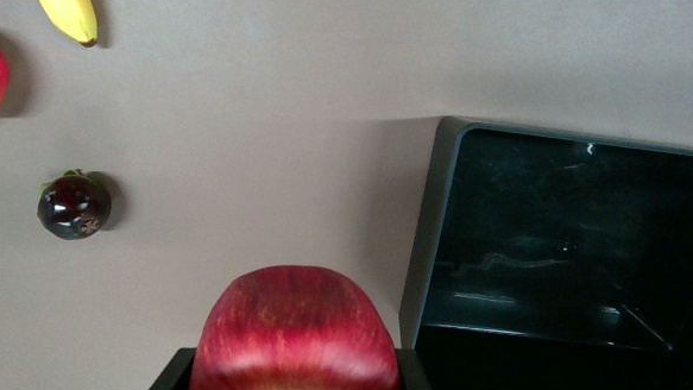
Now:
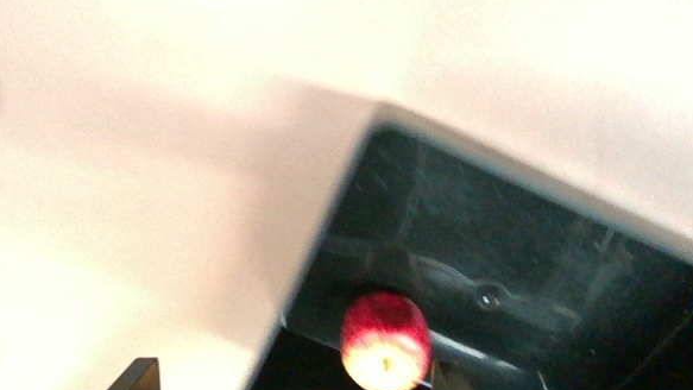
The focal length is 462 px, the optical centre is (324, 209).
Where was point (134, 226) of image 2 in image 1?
hidden
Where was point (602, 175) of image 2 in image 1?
[626, 121]
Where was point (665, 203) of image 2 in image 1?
[682, 128]
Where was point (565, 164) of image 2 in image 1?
[595, 122]
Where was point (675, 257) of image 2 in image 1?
out of view
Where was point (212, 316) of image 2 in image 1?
hidden
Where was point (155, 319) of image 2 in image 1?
hidden
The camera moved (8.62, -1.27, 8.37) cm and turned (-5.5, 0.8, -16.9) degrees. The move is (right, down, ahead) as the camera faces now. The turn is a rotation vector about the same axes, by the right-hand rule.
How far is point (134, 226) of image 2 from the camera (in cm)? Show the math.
Match in image 1: hidden, so can't triangulate
Depth by eye ~ 40.0 cm
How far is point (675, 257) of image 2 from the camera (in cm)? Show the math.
Match in image 1: out of view, so can't triangulate
Depth by eye ~ 34.8 cm
